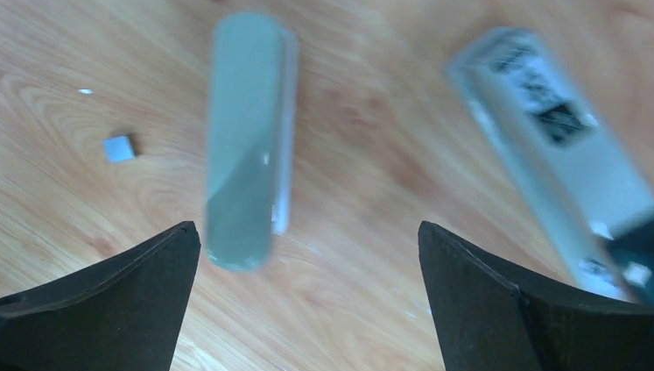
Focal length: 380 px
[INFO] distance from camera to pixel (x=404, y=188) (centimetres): 19.6
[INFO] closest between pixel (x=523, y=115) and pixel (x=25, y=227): pixel (x=523, y=115)
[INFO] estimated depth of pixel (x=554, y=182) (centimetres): 14.8
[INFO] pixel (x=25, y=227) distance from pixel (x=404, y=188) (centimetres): 22.4
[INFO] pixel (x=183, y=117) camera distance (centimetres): 19.0
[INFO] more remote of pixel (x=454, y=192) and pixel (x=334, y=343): pixel (x=334, y=343)
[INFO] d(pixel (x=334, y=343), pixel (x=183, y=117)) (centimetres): 15.8
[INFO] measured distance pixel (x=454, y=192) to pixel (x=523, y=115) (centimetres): 6.1
